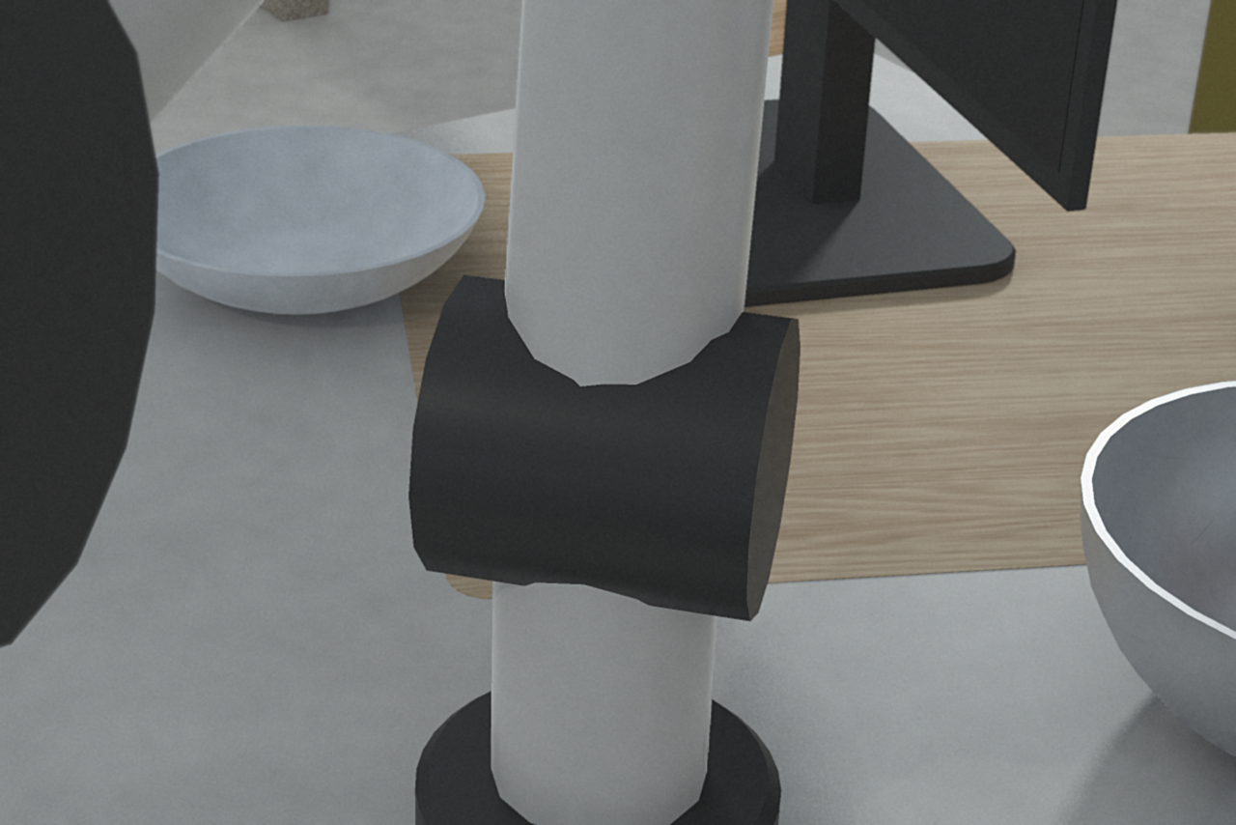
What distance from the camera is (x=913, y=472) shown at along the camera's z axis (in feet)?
2.888

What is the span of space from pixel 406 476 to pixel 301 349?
0.116 m

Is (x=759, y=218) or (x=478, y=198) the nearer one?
(x=478, y=198)

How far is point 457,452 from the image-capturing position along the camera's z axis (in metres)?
0.569

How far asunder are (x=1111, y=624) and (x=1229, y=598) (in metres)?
0.100

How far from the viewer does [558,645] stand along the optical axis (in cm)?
60.0

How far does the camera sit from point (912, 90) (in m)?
1.249

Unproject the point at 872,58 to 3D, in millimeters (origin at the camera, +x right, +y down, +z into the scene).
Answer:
(120, -167, 1051)

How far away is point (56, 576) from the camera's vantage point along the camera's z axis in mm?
276

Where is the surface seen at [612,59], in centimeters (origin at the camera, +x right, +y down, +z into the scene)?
(-0.1, -8.5, 53.8)

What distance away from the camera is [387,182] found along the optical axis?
3.465 feet

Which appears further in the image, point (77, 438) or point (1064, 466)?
point (1064, 466)

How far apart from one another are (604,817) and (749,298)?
41.3cm

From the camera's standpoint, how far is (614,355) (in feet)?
1.842

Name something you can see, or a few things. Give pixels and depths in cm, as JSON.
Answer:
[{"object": "bowl", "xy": [309, 215], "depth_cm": 105.4}]

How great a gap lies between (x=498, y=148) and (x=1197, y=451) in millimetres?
475

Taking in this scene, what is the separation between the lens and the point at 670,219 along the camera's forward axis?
1.809 feet

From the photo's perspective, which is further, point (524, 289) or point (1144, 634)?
point (1144, 634)
